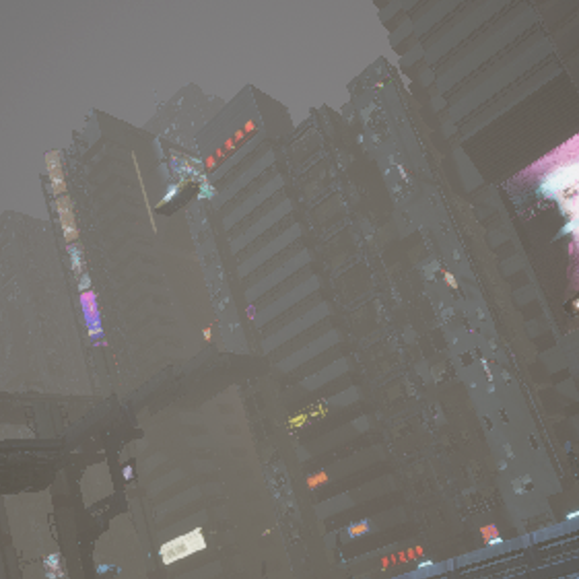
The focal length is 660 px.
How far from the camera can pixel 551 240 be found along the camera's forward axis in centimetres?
7240

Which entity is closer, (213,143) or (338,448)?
(338,448)

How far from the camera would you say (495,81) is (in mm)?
55804

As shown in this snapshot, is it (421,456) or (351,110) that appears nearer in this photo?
(421,456)

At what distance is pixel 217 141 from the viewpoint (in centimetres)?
7822

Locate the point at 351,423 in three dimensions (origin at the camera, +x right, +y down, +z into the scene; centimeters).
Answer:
(598, 1275, 6070)

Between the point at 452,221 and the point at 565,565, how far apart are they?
1328 inches

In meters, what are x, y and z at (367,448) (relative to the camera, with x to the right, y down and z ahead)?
(7.38, 14.77, 59.10)

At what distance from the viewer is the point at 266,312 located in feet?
229

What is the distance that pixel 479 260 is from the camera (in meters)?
67.0

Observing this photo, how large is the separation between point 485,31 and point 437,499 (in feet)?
130

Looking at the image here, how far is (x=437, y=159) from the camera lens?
242 feet

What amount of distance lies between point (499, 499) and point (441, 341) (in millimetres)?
15157

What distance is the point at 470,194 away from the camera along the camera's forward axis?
62.5 m

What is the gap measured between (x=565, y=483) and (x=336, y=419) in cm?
2159

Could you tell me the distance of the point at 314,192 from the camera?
7219 cm

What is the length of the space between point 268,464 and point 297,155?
109ft

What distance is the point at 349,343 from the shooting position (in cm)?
6443

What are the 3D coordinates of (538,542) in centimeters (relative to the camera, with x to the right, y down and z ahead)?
(1616, 1627, 3930)

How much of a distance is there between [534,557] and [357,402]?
2455cm

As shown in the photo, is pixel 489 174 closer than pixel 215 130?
Yes

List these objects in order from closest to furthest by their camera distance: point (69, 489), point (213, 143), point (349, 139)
point (69, 489) < point (349, 139) < point (213, 143)

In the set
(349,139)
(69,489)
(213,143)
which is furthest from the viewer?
(213,143)
